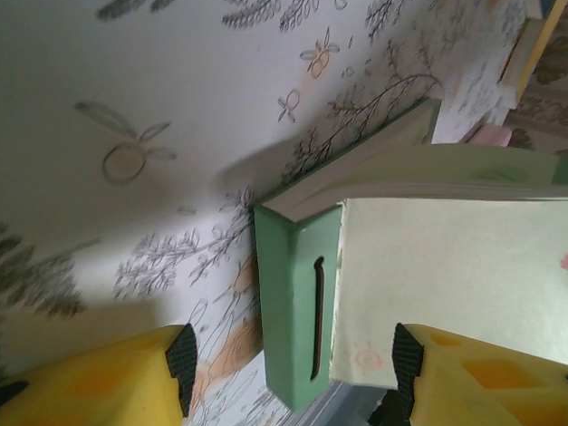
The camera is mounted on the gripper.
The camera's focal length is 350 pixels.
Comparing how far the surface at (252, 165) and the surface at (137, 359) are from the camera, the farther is the surface at (252, 165).
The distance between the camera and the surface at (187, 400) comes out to 8.9 centimeters.
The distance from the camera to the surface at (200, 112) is 7.7 centimeters.
